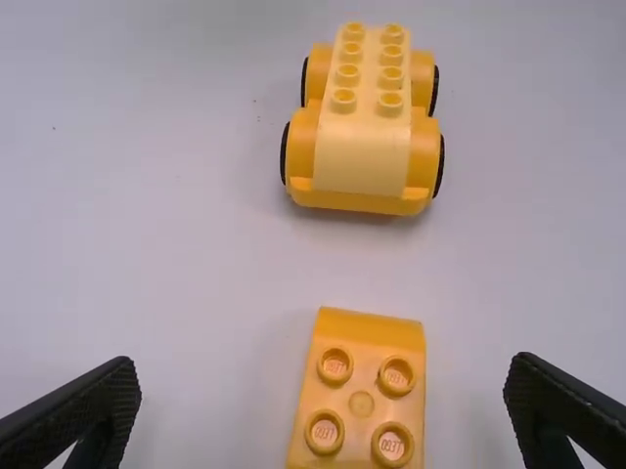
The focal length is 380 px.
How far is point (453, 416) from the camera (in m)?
0.113
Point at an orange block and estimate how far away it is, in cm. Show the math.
Location: (362, 404)
Endpoints: (303, 387), (425, 391)
Apparent size = √((425 - 303)² + (391 - 387)²) = 122 px
Physical size ≈ 3.1 cm
Depth = focal length · physical size / apparent size = 380 · 3.1 / 122 = 9.7 cm
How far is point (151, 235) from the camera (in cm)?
15.1
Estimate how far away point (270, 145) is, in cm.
18.1
